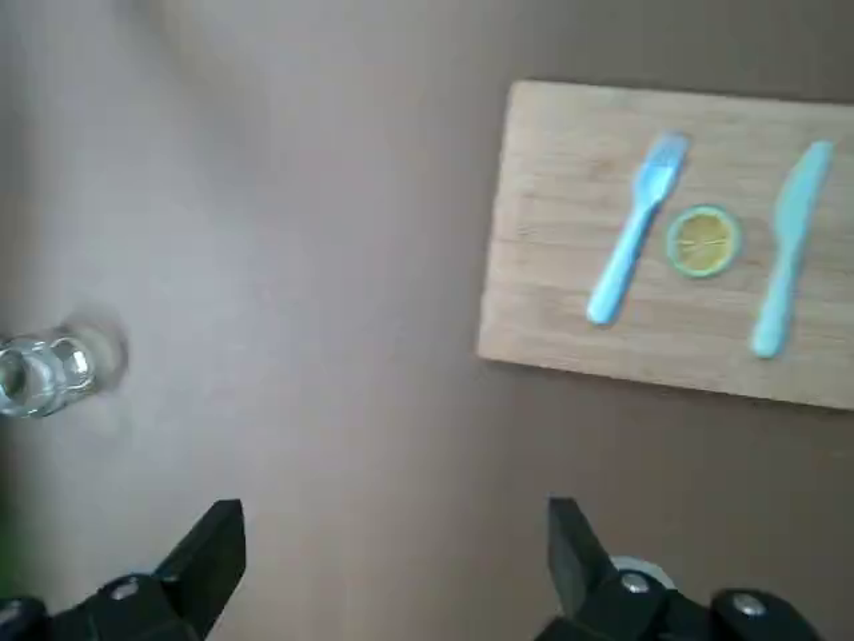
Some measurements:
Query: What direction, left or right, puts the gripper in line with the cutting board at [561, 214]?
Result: right
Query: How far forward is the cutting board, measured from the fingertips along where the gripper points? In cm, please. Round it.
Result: 31
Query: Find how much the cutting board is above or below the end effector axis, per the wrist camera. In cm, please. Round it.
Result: up: 11
